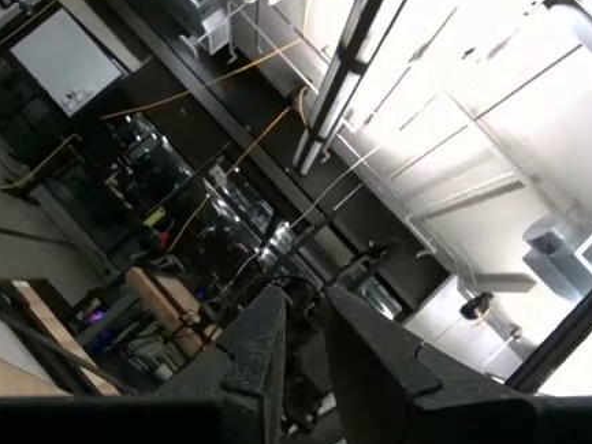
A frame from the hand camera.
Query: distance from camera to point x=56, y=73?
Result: Estimated at 4.049 metres.
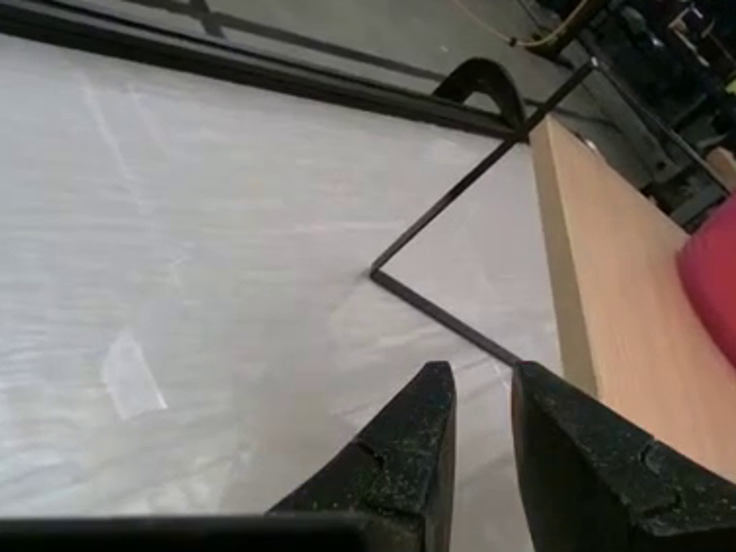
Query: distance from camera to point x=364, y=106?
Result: Estimated at 0.509 metres.
